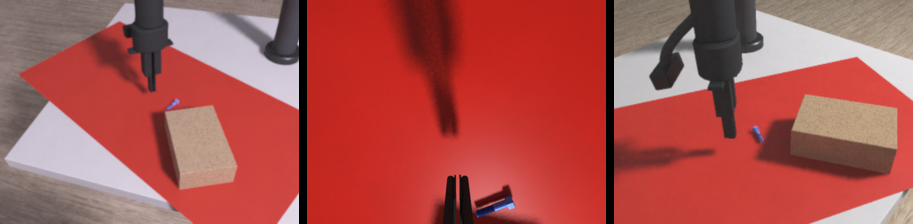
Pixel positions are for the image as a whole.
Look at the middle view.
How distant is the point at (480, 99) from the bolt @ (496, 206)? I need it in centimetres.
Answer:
9.5 centimetres
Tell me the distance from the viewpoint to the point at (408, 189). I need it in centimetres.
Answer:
14.6 centimetres
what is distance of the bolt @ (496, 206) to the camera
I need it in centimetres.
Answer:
13.9 centimetres
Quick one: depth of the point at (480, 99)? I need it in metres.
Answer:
0.126 metres
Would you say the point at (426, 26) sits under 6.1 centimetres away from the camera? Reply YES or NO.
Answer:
NO
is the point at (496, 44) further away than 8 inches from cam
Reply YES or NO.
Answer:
NO
